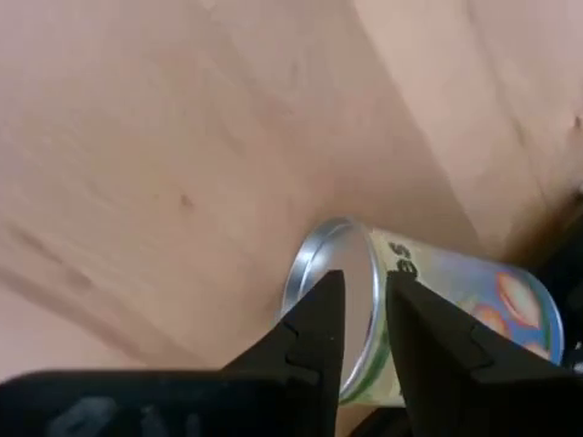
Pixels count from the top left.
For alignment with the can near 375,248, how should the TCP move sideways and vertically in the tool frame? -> 0.4cm right, 0.1cm up
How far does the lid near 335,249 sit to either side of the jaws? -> 0.9cm left
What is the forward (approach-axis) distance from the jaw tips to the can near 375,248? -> 2.3cm
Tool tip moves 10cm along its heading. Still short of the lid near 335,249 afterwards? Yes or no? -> No
